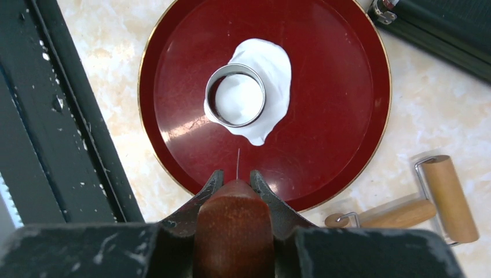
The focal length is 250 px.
[request] Where is the brown wooden tool handle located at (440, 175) located with respect to the camera? Answer as x, y, z in m, with axes x right, y down, z forward.
[reply] (0.234, 0.041, 0.297)
